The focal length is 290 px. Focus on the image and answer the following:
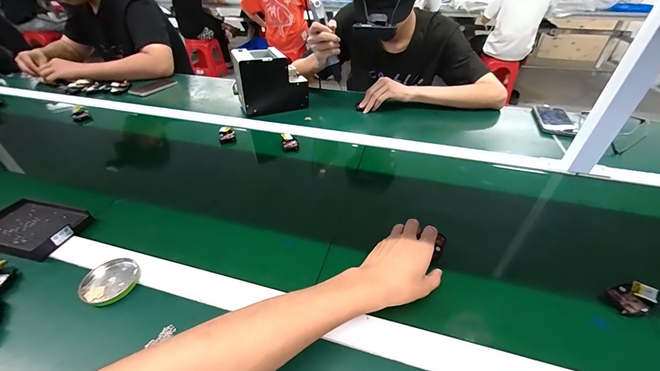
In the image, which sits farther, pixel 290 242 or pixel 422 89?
pixel 422 89

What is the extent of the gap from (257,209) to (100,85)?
24.91 inches

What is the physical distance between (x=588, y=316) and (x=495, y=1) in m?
2.60

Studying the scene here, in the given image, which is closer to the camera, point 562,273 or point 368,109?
point 562,273

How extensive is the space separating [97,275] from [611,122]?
33.78 inches

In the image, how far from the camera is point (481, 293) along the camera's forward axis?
0.38 m

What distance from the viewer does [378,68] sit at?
3.274ft

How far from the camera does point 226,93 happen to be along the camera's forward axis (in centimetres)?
89.8

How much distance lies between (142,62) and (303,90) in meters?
0.59

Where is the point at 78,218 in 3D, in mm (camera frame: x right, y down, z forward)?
(-401, 52, 455)

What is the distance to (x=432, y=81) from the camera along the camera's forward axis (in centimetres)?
96.6

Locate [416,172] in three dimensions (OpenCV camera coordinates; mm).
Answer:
(196, -30, 651)

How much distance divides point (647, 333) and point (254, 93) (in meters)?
0.83

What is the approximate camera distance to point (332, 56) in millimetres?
757

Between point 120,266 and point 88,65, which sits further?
point 88,65

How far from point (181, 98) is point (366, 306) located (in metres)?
0.98

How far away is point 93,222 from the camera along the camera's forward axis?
479mm

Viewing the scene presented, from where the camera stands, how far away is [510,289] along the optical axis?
384 mm

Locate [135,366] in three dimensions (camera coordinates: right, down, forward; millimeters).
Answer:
(-136, 126, 199)

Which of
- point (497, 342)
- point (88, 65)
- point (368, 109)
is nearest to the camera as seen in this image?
point (497, 342)

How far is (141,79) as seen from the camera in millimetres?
985

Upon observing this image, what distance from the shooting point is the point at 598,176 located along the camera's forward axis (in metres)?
0.57

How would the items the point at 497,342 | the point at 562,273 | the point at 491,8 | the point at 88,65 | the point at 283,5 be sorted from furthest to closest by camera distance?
the point at 283,5, the point at 491,8, the point at 88,65, the point at 562,273, the point at 497,342
